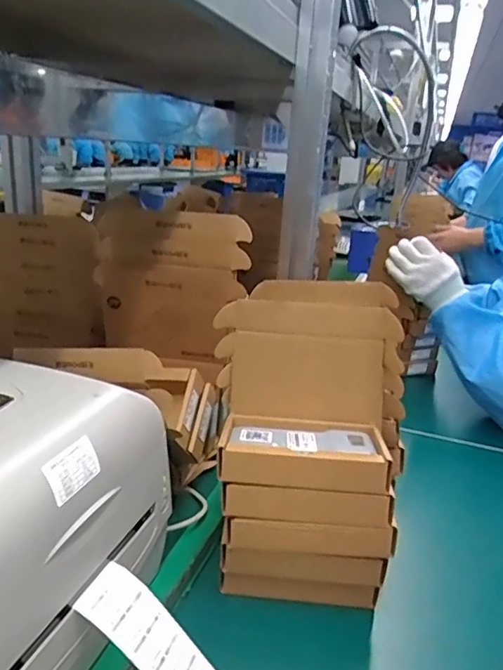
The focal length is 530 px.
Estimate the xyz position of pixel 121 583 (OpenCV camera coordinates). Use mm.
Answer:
(-83, 160, 343)

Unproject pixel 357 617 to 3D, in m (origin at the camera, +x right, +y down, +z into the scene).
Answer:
(0.087, 0.232, 0.437)

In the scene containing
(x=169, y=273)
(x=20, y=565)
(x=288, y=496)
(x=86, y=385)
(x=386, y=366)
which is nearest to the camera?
(x=20, y=565)

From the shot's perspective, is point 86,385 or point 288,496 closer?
point 86,385

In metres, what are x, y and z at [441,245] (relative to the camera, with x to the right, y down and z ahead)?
(0.565, -0.266, 1.581)

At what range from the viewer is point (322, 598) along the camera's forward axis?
1.446 feet

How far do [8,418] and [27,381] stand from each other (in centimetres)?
4.8

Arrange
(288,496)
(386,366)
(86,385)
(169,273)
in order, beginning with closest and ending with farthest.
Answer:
(86,385)
(288,496)
(386,366)
(169,273)

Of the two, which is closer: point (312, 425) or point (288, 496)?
point (288, 496)

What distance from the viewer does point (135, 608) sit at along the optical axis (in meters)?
0.34

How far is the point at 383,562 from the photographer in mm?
419

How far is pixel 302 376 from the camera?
0.47m

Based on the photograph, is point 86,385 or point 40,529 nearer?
point 40,529

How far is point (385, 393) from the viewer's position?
0.48 metres

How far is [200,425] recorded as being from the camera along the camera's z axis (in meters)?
0.52

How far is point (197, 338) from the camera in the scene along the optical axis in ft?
1.85

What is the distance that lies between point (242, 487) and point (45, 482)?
0.16 meters

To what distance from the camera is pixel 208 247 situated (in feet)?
1.75

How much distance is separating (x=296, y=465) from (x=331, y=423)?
3.16 inches

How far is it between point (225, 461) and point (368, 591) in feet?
0.53

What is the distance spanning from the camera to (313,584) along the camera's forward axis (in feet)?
1.42

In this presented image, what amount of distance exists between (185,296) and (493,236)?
1.15 metres

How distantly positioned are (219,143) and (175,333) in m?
0.70
